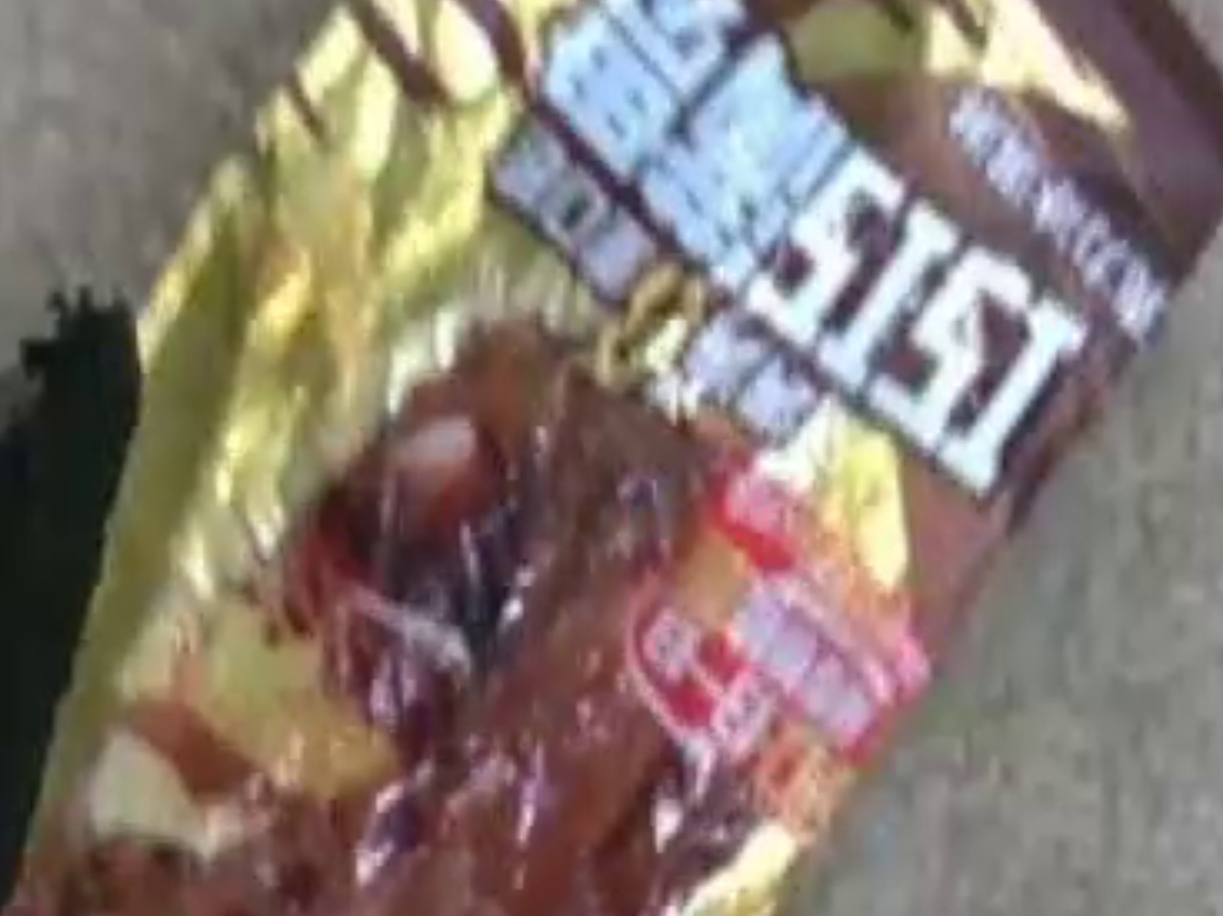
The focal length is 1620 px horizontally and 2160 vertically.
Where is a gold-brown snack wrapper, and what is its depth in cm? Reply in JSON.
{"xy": [578, 534], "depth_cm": 13.9}
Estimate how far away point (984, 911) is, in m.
0.161
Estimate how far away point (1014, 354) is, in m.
0.153
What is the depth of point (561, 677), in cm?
14.0
